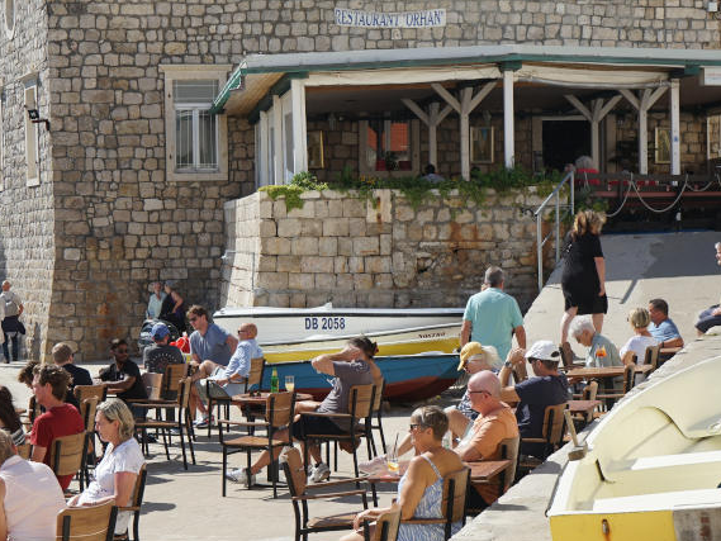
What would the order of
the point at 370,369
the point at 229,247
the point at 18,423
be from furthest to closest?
the point at 229,247
the point at 370,369
the point at 18,423

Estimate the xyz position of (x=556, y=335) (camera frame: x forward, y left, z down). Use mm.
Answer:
(15184, -2231, 738)

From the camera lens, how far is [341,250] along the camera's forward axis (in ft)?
56.7

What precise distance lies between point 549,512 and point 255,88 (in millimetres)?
14410

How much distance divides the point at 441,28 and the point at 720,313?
34.4 ft

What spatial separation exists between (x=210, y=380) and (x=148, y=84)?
1024 centimetres

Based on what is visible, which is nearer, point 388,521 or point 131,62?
point 388,521

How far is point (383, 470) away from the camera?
772 centimetres

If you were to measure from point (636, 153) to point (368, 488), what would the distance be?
51.1 feet

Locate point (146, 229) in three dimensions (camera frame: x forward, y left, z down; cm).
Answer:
(2158, 354, -67)

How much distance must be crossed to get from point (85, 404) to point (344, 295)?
7115 mm

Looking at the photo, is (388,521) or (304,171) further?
(304,171)

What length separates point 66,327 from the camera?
69.6 ft

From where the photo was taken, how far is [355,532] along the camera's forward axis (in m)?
6.86

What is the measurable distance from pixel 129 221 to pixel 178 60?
9.04ft

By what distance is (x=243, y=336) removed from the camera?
1239cm

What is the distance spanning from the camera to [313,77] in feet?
59.1

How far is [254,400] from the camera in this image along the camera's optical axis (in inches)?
418

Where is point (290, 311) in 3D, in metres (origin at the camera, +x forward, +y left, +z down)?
(14.57, 0.77, 0.45)

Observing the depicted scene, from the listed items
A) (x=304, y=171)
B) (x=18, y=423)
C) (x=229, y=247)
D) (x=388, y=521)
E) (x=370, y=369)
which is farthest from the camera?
(x=229, y=247)

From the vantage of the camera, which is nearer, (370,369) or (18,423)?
(18,423)

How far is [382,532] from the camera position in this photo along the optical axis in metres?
6.13

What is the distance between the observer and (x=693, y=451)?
720cm
